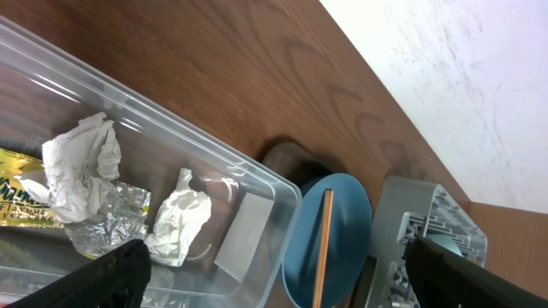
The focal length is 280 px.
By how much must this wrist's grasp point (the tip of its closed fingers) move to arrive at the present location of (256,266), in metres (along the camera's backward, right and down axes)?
(-0.188, -0.019, 0.081)

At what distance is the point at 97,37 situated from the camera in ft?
0.820

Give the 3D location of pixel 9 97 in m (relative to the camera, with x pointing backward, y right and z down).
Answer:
(-0.214, -0.207, -0.044)

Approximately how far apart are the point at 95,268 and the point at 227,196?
271 mm

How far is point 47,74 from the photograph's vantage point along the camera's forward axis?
0.738 feet

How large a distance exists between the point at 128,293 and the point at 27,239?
20.5 cm

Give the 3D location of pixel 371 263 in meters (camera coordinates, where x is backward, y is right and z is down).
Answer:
(-0.532, 0.182, 0.208)

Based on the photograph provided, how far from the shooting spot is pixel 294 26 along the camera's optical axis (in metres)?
0.402

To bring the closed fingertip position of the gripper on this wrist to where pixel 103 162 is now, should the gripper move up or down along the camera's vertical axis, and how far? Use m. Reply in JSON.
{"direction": "up", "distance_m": 0.028}

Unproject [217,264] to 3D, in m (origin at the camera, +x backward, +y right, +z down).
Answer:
(-0.329, -0.070, 0.131)

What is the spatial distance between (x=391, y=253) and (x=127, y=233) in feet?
1.511

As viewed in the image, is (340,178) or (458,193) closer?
(340,178)

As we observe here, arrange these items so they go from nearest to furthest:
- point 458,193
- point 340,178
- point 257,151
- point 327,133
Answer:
point 257,151
point 340,178
point 327,133
point 458,193

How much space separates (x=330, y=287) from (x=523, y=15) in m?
0.449

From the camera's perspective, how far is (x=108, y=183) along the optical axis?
0.226 metres

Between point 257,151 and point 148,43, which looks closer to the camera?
point 148,43

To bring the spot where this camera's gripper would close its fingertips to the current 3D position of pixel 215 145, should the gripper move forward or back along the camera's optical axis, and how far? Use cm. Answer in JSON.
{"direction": "forward", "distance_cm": 15.4}

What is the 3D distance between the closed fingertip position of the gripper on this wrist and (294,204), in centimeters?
19.0

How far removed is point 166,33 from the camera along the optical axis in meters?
0.288

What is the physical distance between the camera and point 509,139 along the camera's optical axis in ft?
1.916

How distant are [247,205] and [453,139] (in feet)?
1.888

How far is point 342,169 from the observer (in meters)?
0.494

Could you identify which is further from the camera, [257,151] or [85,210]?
[257,151]

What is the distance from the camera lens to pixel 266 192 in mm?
309

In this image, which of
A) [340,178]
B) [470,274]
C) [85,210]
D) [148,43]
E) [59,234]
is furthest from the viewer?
[340,178]

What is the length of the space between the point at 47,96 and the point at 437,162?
0.853m

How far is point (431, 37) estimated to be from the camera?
0.418 metres
